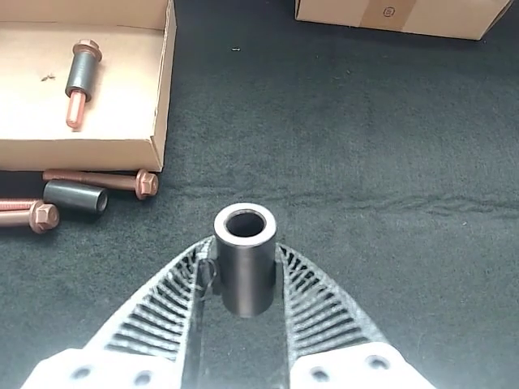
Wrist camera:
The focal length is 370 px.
The segment joining the bolt near x=101, y=179 and the dark sleeve near x=244, y=259 has a length of 17.7 centimetres.
In the real world, the longest dimension of the dark sleeve is about 4.0 centimetres.
For the dark sleeve versus the bolt, the deeper object is the bolt.
Edge to edge, the dark sleeve spans 1.9 centimetres.
